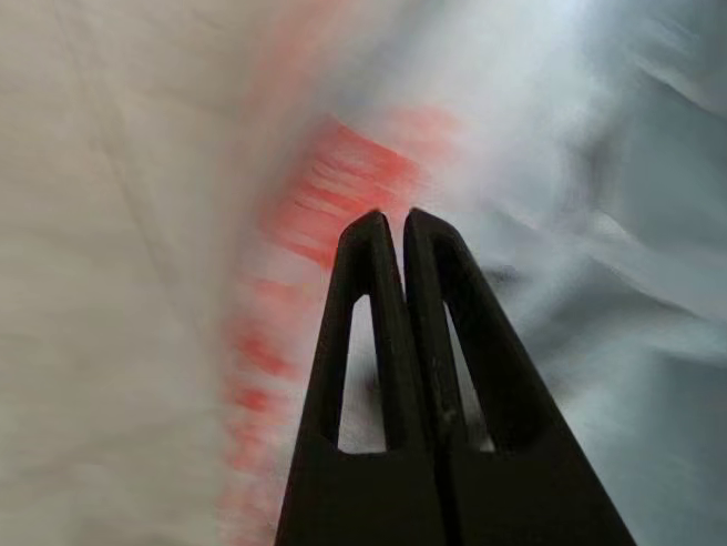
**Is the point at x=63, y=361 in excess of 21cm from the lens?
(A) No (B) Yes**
(B) Yes

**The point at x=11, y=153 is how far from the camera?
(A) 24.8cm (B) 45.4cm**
(B) 45.4cm

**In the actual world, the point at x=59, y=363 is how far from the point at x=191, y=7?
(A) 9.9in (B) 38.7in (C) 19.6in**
(A) 9.9in

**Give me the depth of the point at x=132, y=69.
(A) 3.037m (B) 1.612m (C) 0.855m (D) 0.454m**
(D) 0.454m

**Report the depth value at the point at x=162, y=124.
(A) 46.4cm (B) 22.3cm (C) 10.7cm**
(A) 46.4cm

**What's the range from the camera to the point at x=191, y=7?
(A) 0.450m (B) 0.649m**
(A) 0.450m

